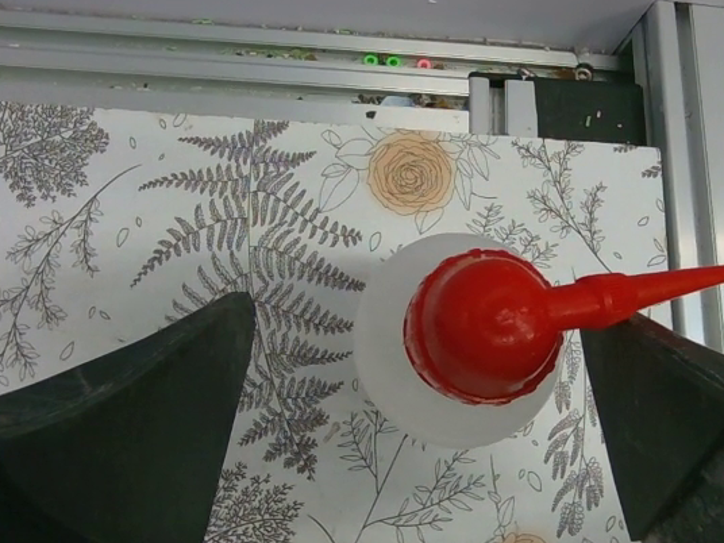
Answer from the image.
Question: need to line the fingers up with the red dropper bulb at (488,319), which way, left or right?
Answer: Right.

